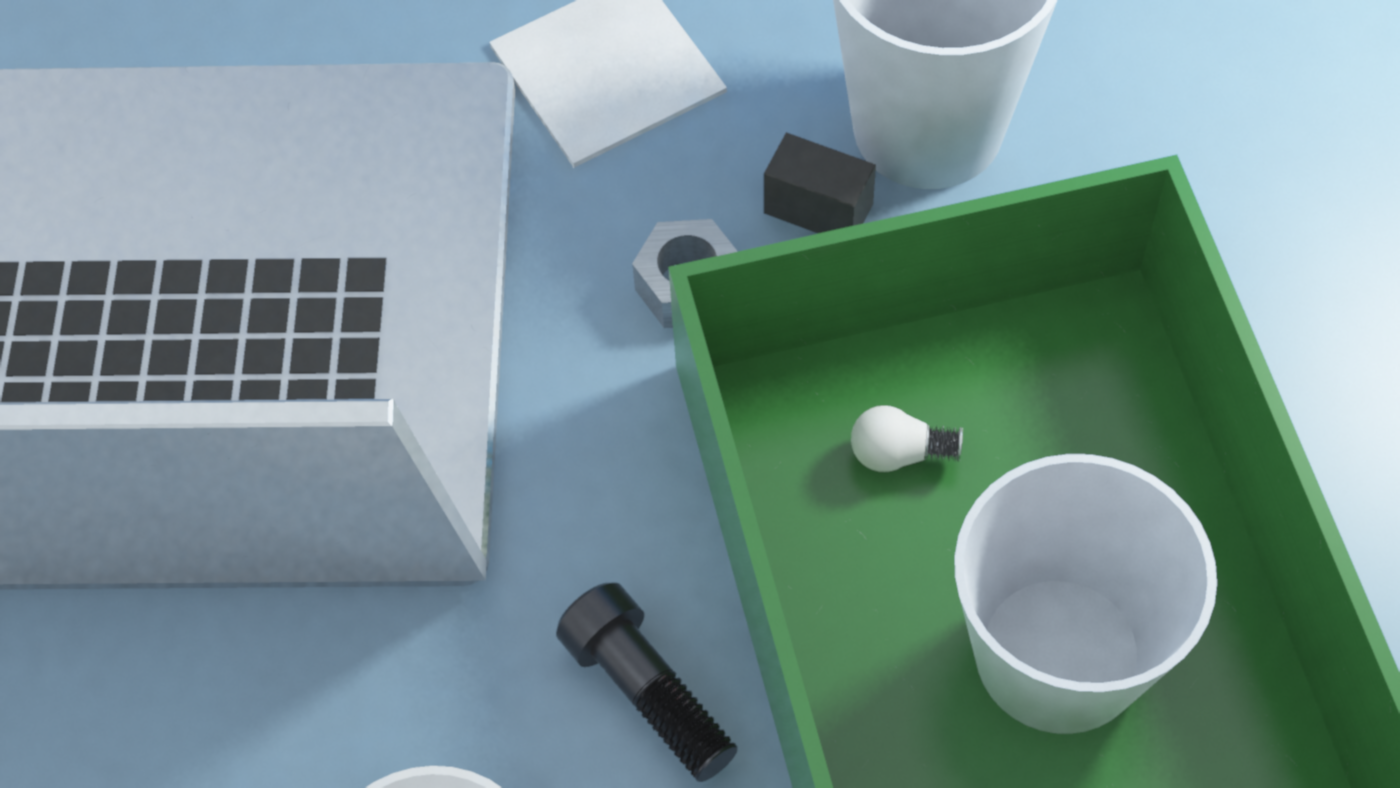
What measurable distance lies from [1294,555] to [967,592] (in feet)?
0.433

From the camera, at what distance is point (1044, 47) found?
95.9 centimetres

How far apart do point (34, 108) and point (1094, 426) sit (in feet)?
1.535

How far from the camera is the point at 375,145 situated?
929 mm

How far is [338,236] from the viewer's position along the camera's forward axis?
0.907 metres

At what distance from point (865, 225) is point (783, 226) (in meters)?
0.095

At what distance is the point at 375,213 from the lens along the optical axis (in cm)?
91.2

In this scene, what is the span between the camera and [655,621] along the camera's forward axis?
83.3 centimetres

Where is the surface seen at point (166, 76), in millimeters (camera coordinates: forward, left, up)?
(950, 231, 137)

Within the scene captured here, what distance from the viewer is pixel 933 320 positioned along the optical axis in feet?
2.921

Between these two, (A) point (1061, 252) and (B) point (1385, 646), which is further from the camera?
(A) point (1061, 252)

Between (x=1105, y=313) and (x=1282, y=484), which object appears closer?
(x=1282, y=484)

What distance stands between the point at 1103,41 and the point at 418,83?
0.298 meters

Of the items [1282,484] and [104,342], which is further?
[104,342]

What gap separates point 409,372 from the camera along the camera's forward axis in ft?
2.870

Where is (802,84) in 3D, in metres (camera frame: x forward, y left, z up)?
(0.953, -0.044, 0.134)

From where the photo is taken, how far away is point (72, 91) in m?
0.947
